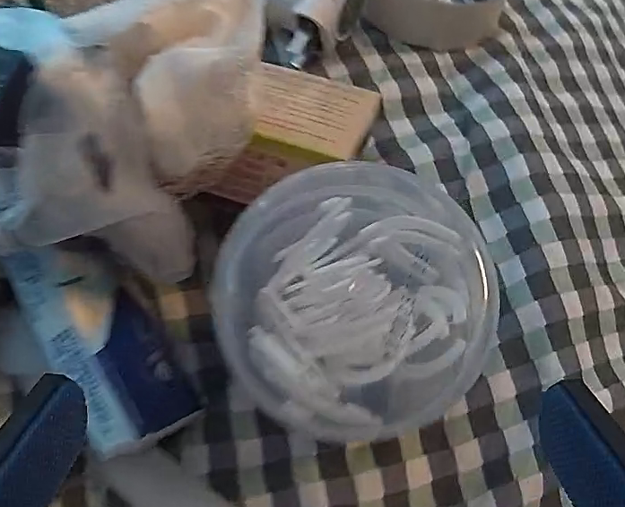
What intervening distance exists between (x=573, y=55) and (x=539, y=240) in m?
0.114

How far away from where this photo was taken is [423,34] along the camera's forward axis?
239 mm

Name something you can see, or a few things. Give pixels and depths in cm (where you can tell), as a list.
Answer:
- checked cloth (603,149): 21.8 cm
- yellow box (307,122)
- crumpled plastic bag (118,95)

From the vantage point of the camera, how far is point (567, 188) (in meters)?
0.210

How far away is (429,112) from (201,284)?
119 millimetres

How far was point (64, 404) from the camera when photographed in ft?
0.297

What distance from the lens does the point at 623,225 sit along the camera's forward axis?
198mm

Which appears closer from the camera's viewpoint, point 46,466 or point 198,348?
point 46,466

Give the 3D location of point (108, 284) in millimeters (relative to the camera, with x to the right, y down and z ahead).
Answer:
(-58, 9, 150)

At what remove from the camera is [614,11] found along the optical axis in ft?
0.866

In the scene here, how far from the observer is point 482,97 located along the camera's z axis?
229mm

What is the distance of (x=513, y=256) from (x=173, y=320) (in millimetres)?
124

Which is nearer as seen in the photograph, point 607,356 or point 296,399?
point 296,399

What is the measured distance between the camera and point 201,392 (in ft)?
0.561

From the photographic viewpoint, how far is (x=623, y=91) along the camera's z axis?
0.772 ft

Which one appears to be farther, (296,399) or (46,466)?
(296,399)

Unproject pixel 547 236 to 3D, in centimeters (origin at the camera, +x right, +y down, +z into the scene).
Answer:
(9.0, -0.6, 20.0)

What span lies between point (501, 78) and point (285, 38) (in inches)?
3.98
